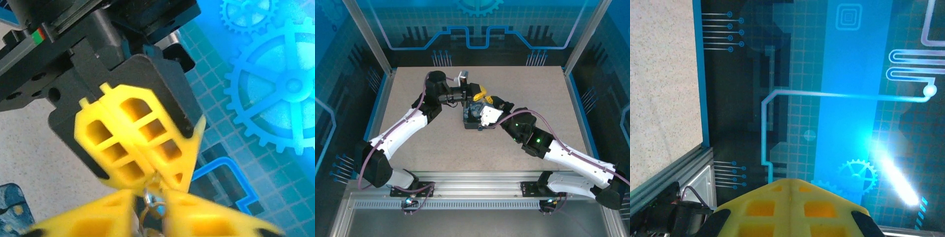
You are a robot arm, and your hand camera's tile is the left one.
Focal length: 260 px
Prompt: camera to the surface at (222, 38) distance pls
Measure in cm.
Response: Approximately 61.4 centimeters.

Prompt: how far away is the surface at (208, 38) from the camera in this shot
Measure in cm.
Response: The camera is 62.7 centimeters from the surface at (208, 38).

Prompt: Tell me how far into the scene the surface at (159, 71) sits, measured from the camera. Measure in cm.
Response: Depth: 9.2 centimeters.

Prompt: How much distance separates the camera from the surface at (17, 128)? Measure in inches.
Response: Looks like 20.4 inches.

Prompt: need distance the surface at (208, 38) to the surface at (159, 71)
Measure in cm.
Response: About 57.8 centimeters, straight-line.

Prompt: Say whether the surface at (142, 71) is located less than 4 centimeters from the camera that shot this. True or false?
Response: False

